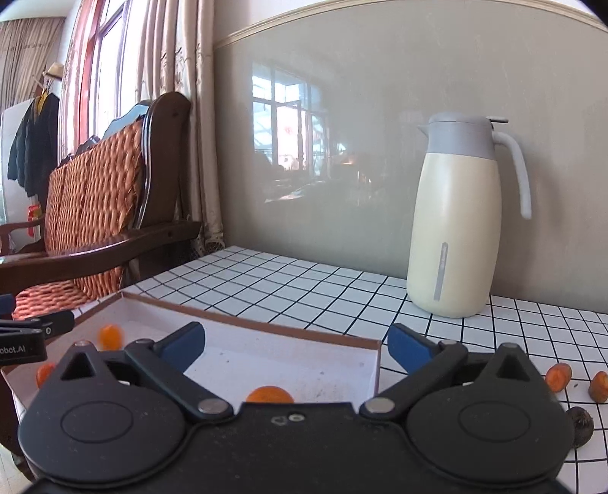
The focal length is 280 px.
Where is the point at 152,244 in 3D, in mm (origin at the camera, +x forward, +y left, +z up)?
(557, 313, 31)

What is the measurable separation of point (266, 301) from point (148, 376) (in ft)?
1.16

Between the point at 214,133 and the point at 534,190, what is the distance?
0.70 metres

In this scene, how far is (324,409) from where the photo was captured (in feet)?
0.19

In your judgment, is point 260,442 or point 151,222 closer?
point 260,442

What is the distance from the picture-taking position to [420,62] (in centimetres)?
37.8

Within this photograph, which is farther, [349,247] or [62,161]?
[62,161]

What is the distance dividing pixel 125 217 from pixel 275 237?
14.55 inches

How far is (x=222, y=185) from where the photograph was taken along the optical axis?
0.70 metres

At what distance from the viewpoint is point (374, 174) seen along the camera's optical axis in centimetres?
49.4

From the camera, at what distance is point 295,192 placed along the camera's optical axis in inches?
23.47

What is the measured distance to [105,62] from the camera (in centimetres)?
124.2

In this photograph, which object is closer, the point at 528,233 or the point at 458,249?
the point at 458,249

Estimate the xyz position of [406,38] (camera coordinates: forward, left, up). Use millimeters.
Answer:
(372, -199, 401)

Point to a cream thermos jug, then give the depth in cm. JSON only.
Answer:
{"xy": [458, 217], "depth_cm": 30.8}

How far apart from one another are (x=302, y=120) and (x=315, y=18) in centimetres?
24.6

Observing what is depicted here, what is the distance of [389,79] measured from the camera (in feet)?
1.38

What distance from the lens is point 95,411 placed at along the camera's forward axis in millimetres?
45
